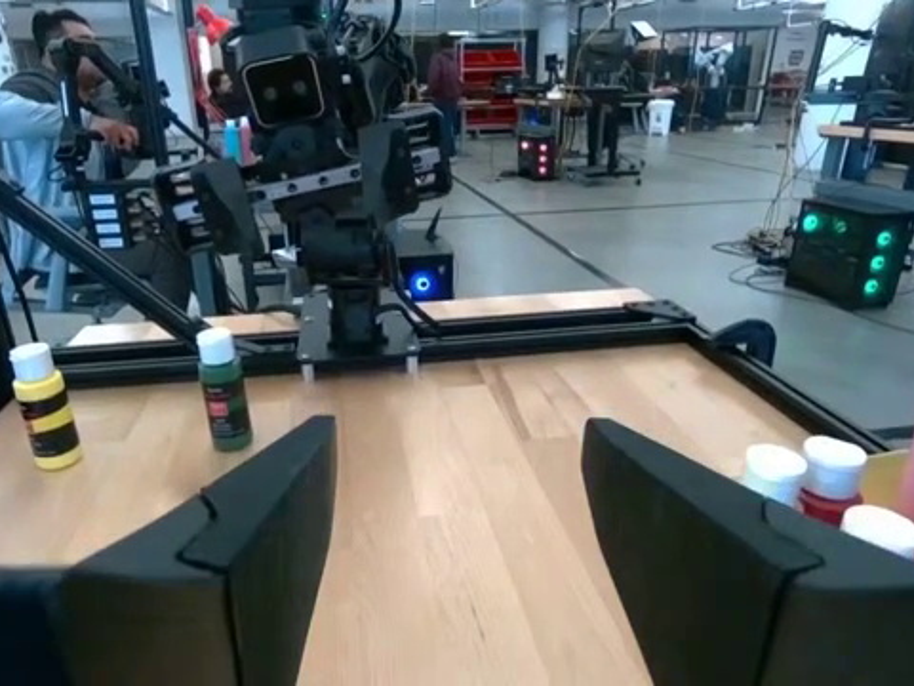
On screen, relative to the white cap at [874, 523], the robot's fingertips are higher.
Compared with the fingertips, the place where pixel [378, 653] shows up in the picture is lower.
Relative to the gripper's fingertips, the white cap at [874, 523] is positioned 19 centimeters to the right, 11 centimeters down and 12 centimeters forward.
